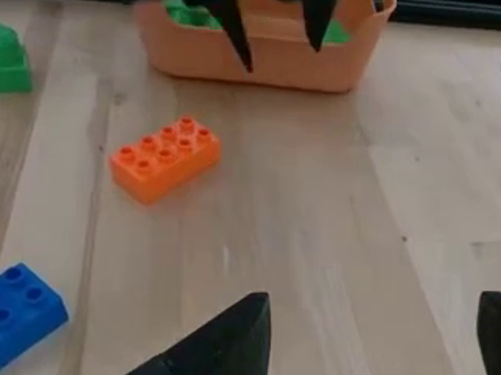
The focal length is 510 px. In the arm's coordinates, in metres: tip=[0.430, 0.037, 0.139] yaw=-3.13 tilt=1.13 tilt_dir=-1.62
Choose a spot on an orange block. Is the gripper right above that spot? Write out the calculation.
Orange block: pixel (164, 157)
Where the gripper would land: below the image
Gap right in the image ≈ -0.097 m
Gap up in the image ≈ 0.183 m
Image right, in the arm's axes = (cos(yaw), sin(yaw)) = (cos(-3.13), sin(-3.13)) = (-1.000, -0.012)
Image up, in the arm's axes = (-sin(yaw), cos(yaw)) = (0.012, -1.000)
Move = gap right × image right + gap up × image up = -0.097 × (-1.000, -0.012) + 0.183 × (0.012, -1.000) = (0.099, -0.182) m
Goal = tip + move = (0.430, 0.037) + (0.099, -0.182) = (0.529, -0.145) m
Length of the move = √(0.099² + (-0.182)²) = 0.207 m
Lined up (within 0.02 m)? 0.207 ≥ 0.02, so no
